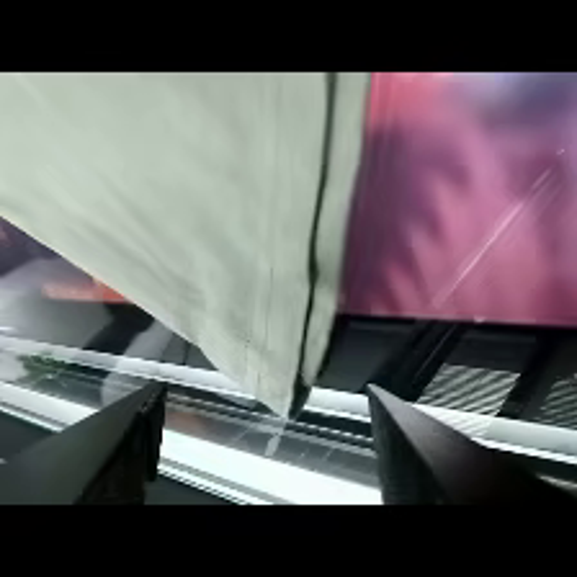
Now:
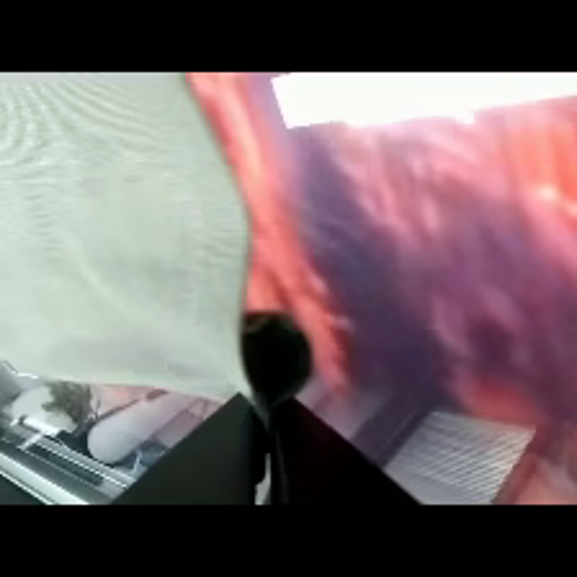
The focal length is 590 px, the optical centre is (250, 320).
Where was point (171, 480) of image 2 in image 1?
on the gripper
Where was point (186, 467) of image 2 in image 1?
on the gripper
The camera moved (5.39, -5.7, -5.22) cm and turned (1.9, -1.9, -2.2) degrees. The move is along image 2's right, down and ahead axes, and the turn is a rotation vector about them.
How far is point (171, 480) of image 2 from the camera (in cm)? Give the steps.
In image 1: it moves with the camera, so can't triangulate
Depth by eye: about 13.2 cm
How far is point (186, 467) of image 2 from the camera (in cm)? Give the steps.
In image 1: it moves with the camera, so can't triangulate
Depth by eye: about 13.8 cm
